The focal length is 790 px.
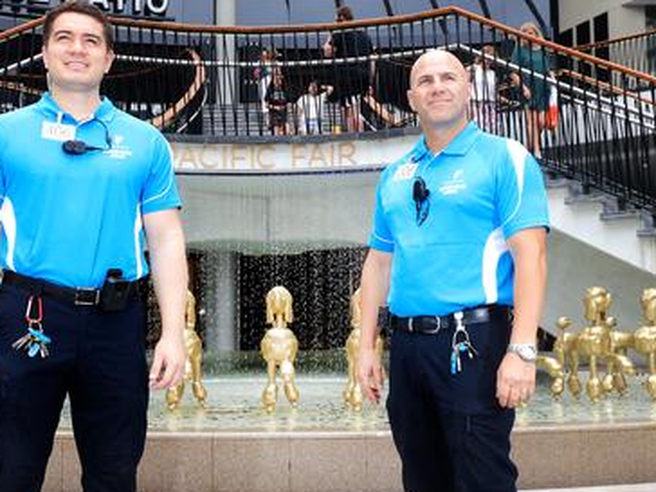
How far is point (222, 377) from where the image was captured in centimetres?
932

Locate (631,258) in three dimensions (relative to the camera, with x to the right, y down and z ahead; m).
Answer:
(2.72, 0.12, 7.44)

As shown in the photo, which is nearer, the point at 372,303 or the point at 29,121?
the point at 29,121

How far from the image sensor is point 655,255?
7341 mm

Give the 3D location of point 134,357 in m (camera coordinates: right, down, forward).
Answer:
(-0.52, 0.30, 2.11)

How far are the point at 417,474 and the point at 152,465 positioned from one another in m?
2.19

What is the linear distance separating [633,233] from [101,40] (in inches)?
247

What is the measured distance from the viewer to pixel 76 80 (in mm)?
2152

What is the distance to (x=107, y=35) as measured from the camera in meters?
2.22

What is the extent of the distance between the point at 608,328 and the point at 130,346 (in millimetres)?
4935

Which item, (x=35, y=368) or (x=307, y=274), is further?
(x=307, y=274)

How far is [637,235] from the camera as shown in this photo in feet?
24.3

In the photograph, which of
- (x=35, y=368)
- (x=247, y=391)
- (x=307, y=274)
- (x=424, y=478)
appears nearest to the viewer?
(x=35, y=368)

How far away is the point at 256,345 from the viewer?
53.6 ft

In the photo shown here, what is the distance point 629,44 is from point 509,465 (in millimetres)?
16804

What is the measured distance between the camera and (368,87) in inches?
406

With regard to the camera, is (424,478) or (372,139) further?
(372,139)

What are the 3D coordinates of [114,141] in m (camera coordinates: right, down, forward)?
(-0.60, -0.29, 2.19)

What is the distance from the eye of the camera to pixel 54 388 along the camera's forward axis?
2.06 m

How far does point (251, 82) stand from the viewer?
10248 mm

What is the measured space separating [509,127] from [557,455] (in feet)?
16.6

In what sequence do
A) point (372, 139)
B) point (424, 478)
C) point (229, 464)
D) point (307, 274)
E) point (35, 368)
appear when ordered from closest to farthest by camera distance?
point (35, 368) < point (424, 478) < point (229, 464) < point (372, 139) < point (307, 274)

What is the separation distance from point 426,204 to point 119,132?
92 centimetres
